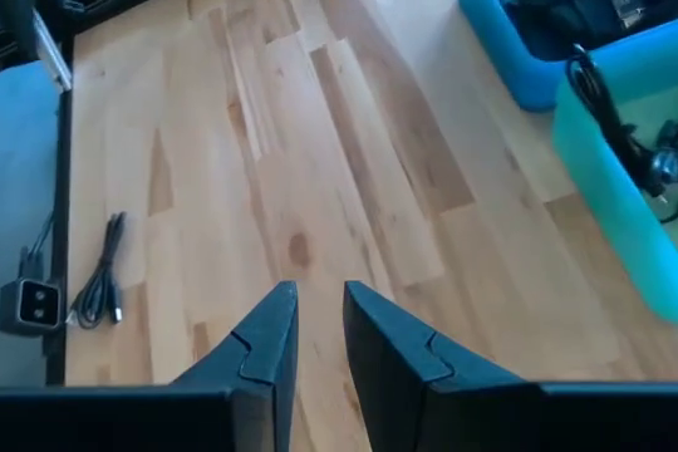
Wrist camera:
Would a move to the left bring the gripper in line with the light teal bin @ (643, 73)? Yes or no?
No.
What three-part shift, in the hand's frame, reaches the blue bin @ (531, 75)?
Right: 17.8 centimetres, up: 5.6 centimetres, forward: 23.6 centimetres.
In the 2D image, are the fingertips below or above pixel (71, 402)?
Above.
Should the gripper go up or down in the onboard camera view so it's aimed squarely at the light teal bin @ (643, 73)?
Up.
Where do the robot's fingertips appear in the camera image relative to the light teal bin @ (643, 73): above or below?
Below.
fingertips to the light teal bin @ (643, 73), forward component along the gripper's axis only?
22.7 centimetres.
